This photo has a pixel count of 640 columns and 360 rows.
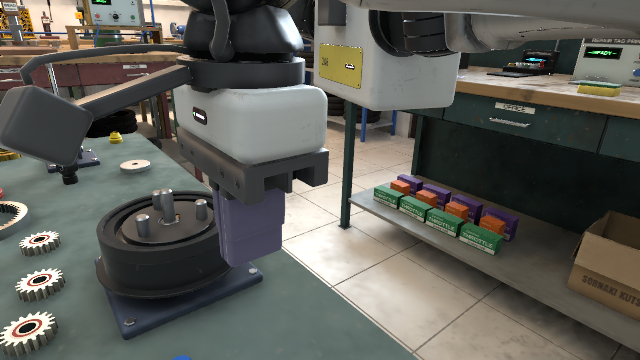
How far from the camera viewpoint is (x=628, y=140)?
1.003 metres

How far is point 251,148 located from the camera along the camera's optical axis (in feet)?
0.555

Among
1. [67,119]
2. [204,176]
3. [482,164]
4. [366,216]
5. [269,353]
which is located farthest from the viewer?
[204,176]

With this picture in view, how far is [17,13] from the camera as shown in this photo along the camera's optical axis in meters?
2.012

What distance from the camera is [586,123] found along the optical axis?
107.1 centimetres

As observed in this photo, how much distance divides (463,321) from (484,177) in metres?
0.933

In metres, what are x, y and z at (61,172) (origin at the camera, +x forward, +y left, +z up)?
(0.617, 0.439, 0.013)

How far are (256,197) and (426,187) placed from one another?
1857mm

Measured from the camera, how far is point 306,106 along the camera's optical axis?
18.1cm

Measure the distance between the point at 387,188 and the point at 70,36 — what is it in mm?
2257

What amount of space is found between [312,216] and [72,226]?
5.814ft

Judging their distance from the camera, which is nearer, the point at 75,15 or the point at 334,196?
the point at 334,196

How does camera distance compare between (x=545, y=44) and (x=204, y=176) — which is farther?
(x=204, y=176)

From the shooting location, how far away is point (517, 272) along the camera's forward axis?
1.440 metres

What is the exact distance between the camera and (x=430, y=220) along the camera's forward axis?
175.1 centimetres

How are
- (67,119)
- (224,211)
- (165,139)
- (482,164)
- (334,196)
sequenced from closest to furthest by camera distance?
(67,119), (224,211), (482,164), (334,196), (165,139)

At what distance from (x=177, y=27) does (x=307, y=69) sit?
6.978 ft

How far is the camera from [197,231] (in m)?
0.360

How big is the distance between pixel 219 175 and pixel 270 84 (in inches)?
2.22

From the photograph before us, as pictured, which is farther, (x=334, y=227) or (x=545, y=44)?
(x=334, y=227)

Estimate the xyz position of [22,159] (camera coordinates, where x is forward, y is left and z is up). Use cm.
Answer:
(73.5, 60.1, 4.1)

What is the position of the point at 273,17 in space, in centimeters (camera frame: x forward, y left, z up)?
(17.1, 2.2, 7.6)

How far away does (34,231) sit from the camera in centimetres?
48.1
